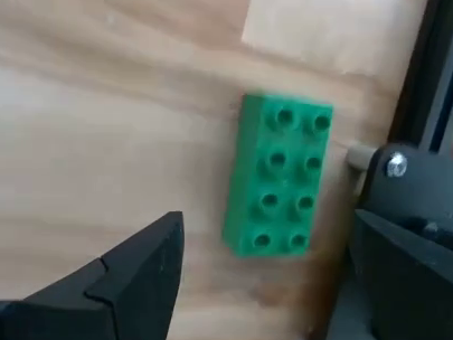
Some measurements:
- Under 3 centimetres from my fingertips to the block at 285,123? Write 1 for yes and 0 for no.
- 0
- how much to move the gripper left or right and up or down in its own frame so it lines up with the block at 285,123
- right: 0.8 centimetres, then up: 2.1 centimetres
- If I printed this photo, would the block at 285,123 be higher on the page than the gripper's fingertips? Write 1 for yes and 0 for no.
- 1
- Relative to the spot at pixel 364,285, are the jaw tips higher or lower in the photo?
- higher
